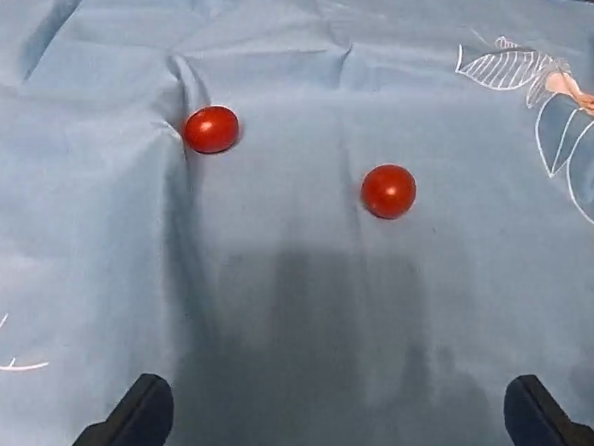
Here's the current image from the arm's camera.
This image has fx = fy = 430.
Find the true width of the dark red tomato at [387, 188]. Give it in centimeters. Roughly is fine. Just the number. 3
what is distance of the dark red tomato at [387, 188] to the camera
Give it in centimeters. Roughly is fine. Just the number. 21
